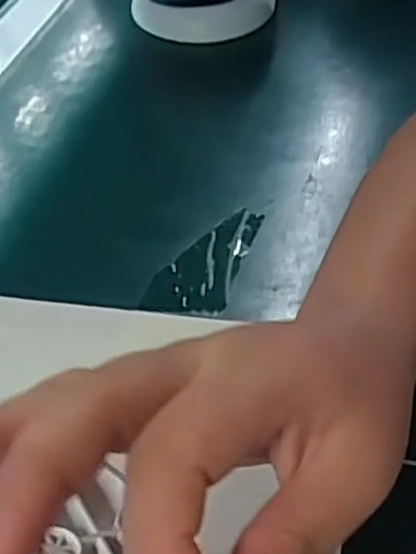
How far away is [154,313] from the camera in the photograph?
374mm

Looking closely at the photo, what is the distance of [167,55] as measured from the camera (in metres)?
0.57

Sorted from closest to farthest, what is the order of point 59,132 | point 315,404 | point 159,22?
1. point 315,404
2. point 59,132
3. point 159,22

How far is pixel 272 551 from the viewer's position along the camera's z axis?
0.517 ft

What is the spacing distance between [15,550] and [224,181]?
1.108ft

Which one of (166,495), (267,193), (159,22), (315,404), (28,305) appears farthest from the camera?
(159,22)

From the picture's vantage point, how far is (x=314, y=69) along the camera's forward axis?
1.753 ft

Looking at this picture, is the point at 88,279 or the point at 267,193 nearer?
the point at 88,279

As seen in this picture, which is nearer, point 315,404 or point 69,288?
point 315,404

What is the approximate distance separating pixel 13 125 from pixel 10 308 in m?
0.17

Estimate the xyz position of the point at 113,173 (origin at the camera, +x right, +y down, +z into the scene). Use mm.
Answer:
(-57, -63, 466)

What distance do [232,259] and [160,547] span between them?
0.27m

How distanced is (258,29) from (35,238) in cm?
27.7

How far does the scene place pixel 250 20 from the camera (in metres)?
0.60

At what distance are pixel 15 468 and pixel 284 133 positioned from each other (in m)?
0.37

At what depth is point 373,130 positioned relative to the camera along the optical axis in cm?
47.9

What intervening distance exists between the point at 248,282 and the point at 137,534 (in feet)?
0.83

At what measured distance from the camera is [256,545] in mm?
158

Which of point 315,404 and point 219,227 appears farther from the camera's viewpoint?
point 219,227

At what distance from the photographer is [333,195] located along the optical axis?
42.9 centimetres

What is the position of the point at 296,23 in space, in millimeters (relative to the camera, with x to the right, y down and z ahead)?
(69, -195, 573)

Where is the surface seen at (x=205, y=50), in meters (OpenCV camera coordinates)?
(0.000, -0.173, 0.575)

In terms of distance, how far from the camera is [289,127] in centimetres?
48.3
